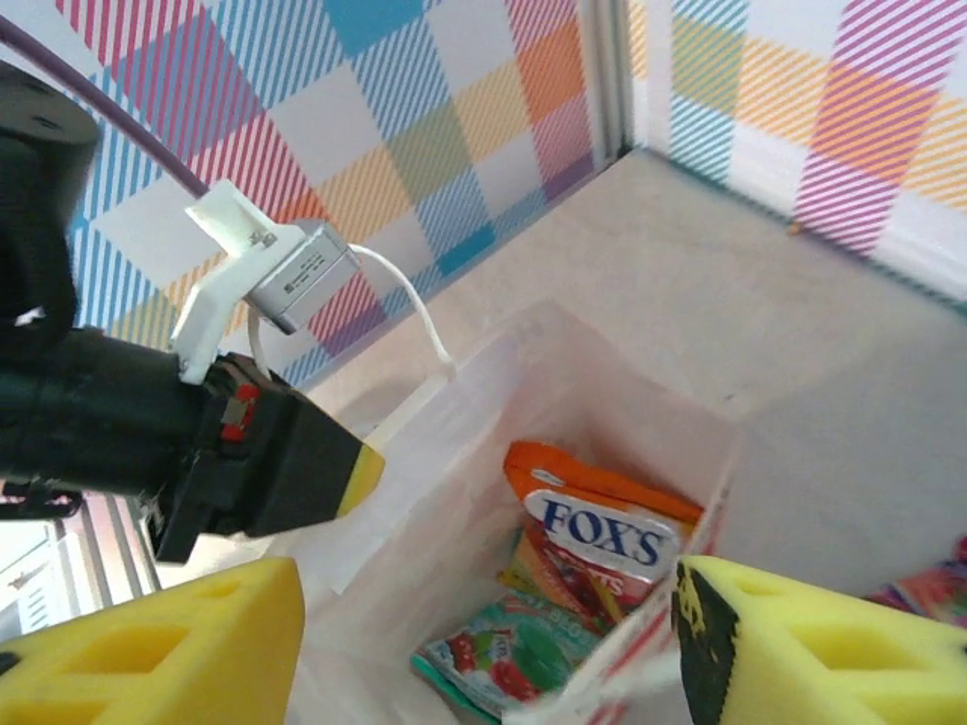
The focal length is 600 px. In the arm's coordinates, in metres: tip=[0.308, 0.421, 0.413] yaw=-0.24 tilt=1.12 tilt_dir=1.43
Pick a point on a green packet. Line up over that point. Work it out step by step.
Green packet: at (519, 650)
Where the gripper would land: below the image
Error right in the image ≈ -0.049 m
Error up in the image ≈ 0.061 m
Image right, in the arm's axes = (cos(yaw), sin(yaw)) = (cos(-0.24), sin(-0.24)) = (0.971, -0.238)
Image up, in the arm's axes = (-sin(yaw), cos(yaw)) = (0.238, 0.971)
Move = error right × image right + error up × image up = -0.049 × (0.971, -0.238) + 0.061 × (0.238, 0.971) = (-0.033, 0.071) m
Goal = tip + move = (0.308, 0.421) + (-0.033, 0.071) = (0.275, 0.492) m
Distance to move = √((-0.033)² + 0.071²) = 0.078 m
Lined up before the move (within 0.02 m)? 0.078 ≥ 0.02, so no
